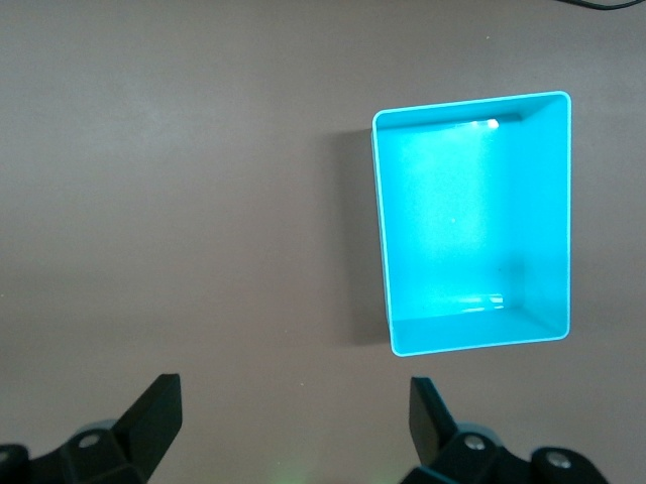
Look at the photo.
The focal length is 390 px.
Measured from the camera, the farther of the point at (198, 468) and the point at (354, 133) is the point at (198, 468).
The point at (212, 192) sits 0.591m from the camera.
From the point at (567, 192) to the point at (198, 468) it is 0.726m.
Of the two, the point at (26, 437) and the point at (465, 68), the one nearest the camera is the point at (465, 68).
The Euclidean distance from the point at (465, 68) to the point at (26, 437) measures 0.929m.
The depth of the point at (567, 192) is 0.497m.
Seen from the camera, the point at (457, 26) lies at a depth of 0.552m.
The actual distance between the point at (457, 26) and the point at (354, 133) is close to 0.208m.
